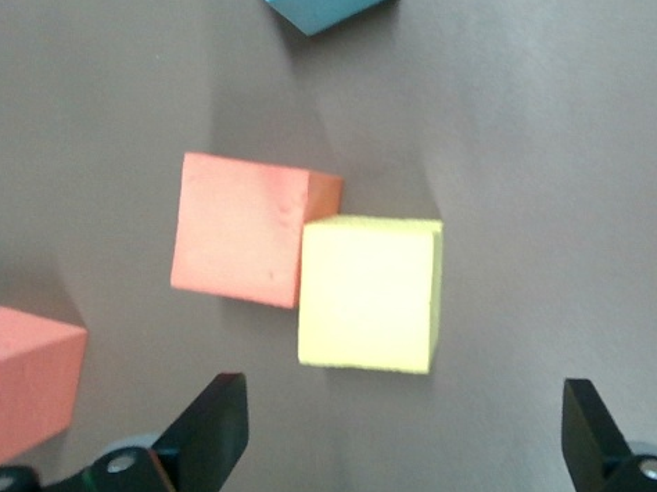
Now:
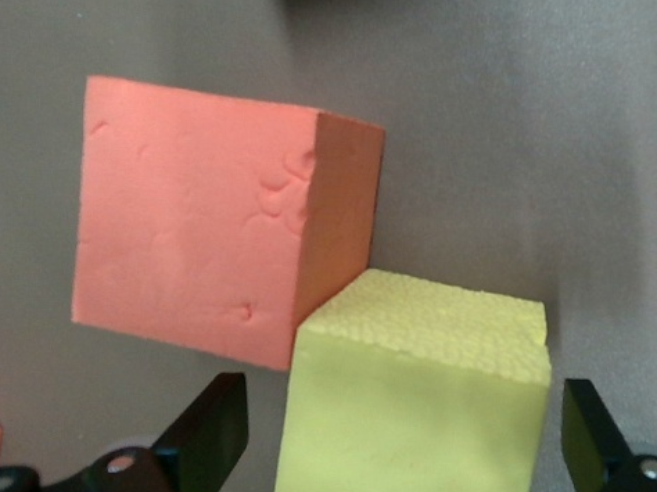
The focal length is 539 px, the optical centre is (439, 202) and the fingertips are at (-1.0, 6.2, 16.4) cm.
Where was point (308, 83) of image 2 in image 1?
[306, 105]
